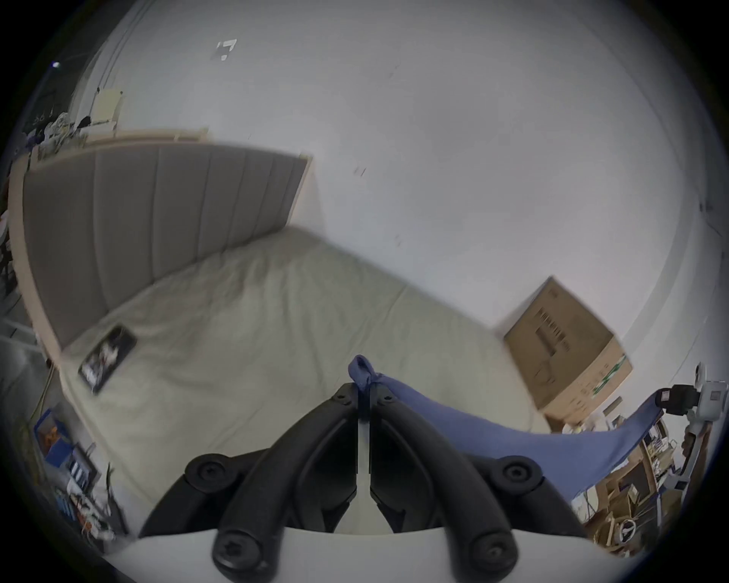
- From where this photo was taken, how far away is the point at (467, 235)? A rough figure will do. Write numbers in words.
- one hundred one centimetres
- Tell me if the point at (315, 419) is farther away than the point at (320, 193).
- no
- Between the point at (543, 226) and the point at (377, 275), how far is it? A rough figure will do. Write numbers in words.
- ninety-seven centimetres
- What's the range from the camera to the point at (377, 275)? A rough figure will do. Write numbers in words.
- one hundred four centimetres
